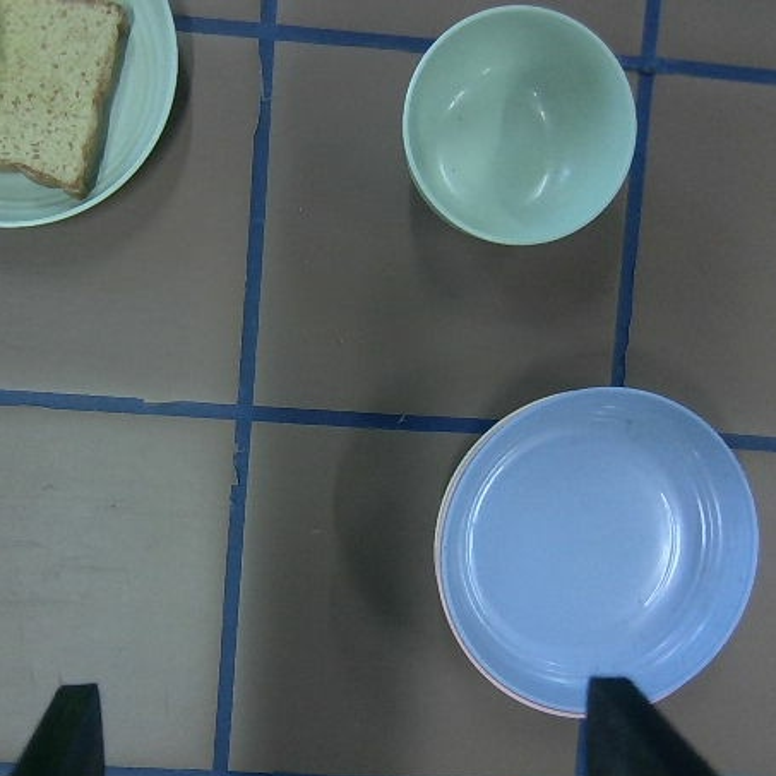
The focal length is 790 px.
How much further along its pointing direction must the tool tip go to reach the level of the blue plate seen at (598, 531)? Approx. 35.1 cm
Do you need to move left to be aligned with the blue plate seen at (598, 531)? No
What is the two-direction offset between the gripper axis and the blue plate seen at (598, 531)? Right by 19.3 cm, down by 5.8 cm
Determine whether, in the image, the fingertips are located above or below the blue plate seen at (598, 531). Below
